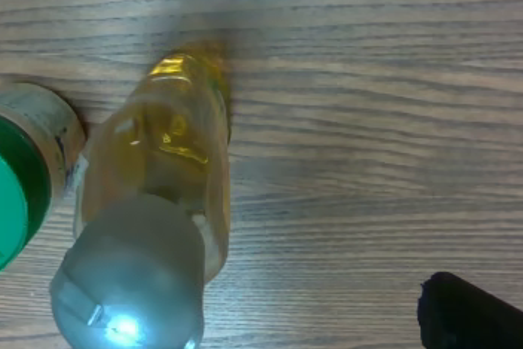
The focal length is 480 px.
**Say the upright yellow bottle at column 165, row 174 is blown rightward. Does it drift toward the middle or the edge of the image?**
The middle.

**Is the upright yellow bottle at column 165, row 174 closer to the right or left edge of the photo?**
Left.

